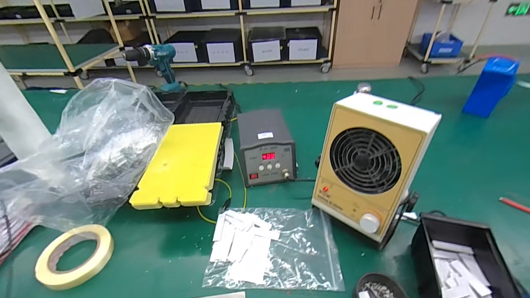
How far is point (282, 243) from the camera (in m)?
0.48
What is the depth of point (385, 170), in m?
0.39
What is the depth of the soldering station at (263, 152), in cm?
66.3
